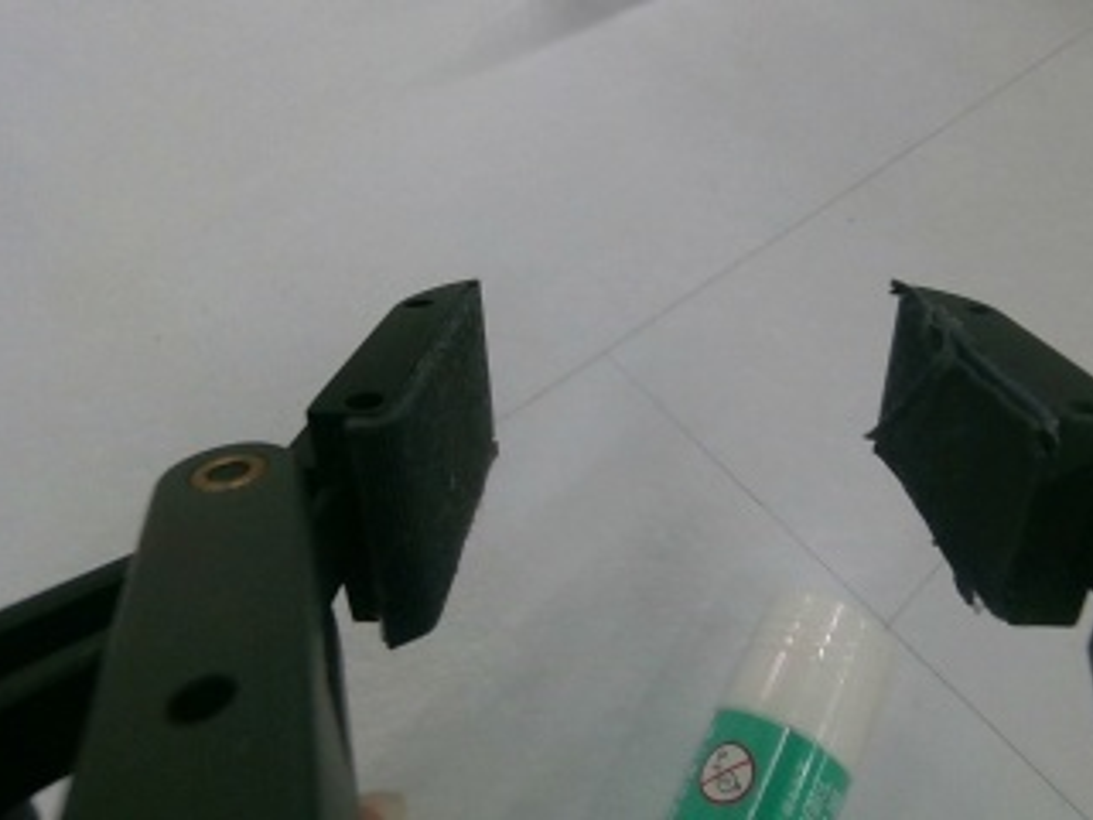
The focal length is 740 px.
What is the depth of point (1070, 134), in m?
0.267
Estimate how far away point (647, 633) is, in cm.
15.2
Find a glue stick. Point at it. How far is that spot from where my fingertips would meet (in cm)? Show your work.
Where the fingertips would meet: at (671, 377), depth ≈ 10.8 cm
Glue stick: at (794, 708), depth ≈ 12.4 cm
Ahead = object depth - fingertip depth = 12.4 - 10.8 = 1.6 cm
Right of the fingertips ≈ 2.1 cm
Down from the fingertips ≈ 5.5 cm
Total distance = √(ahead² + right² + down²) = √(1.6² + 2.1² + 5.5²) = 6.1 cm
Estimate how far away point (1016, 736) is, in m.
0.151
